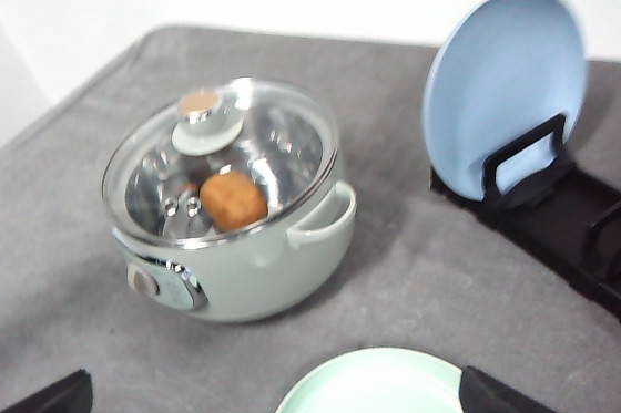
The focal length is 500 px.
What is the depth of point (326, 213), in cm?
44.9
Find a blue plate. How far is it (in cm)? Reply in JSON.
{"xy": [508, 71], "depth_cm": 51.2}
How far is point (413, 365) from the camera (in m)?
0.436
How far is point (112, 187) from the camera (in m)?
0.503
